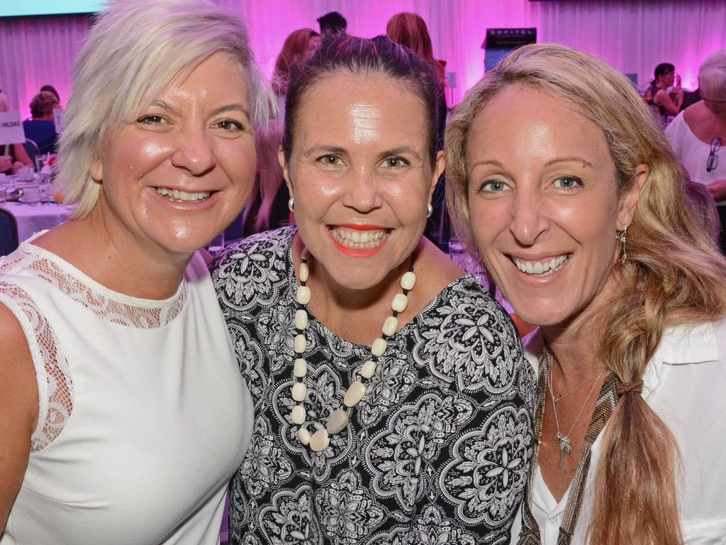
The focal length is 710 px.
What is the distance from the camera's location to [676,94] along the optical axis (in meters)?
10.4

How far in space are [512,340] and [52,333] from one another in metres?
1.04

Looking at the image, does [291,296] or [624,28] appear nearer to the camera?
[291,296]

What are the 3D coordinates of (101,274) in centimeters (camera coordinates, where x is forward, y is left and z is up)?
(166, 61, 0)

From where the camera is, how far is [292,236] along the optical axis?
2.11 m

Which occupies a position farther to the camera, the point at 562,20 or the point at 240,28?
the point at 562,20

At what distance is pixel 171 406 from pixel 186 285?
14.9 inches

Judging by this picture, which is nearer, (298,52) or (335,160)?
(335,160)

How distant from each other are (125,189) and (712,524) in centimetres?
157

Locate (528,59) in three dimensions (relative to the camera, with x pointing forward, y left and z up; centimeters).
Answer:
(178, -41, 53)

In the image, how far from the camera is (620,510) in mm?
1643

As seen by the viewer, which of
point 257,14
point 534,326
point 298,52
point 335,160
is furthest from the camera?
point 257,14

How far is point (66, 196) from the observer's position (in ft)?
5.71

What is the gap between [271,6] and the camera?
45.4ft

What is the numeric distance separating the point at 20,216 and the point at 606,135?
4916 mm

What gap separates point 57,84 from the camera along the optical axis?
47.8ft

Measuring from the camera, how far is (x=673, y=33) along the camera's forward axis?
47.2 ft

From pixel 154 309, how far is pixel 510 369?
886mm

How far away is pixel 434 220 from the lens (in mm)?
3484

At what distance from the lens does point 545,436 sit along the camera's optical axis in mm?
1984

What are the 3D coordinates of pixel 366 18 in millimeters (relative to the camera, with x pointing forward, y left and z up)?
(14234, -78, 5081)

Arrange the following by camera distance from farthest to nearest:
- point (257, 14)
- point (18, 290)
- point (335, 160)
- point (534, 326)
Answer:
point (257, 14) → point (534, 326) → point (335, 160) → point (18, 290)

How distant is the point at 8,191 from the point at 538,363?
5.69 meters
